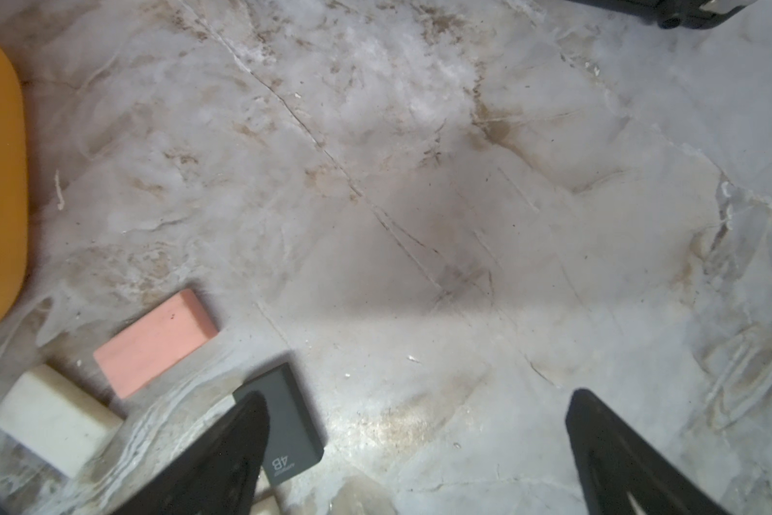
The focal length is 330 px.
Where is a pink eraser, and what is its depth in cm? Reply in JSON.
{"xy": [162, 337], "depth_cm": 14.8}
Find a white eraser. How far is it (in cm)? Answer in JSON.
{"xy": [59, 422], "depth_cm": 14.3}
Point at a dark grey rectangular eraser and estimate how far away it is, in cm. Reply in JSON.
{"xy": [295, 447], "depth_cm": 14.9}
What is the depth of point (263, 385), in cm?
15.0
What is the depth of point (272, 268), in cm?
16.2
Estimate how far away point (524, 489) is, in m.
0.166
